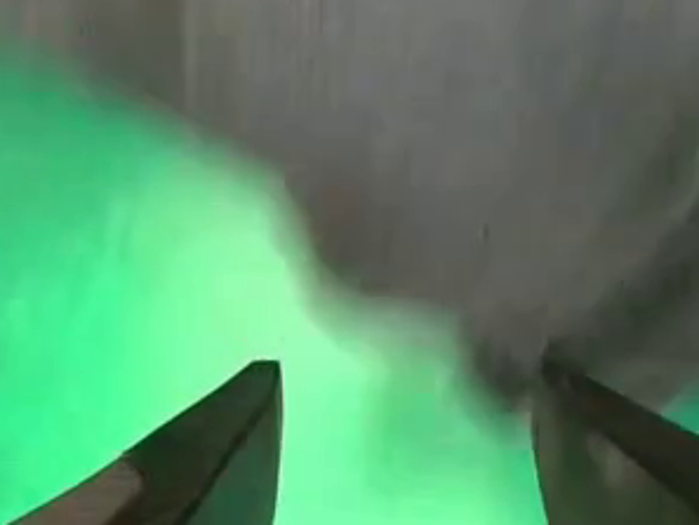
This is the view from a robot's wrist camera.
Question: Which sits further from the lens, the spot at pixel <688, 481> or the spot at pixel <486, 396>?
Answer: the spot at pixel <486, 396>

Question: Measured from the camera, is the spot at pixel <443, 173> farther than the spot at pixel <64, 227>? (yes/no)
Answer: no

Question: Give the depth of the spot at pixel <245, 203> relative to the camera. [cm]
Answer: 15.1 cm

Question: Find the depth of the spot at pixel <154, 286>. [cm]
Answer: 15.6 cm

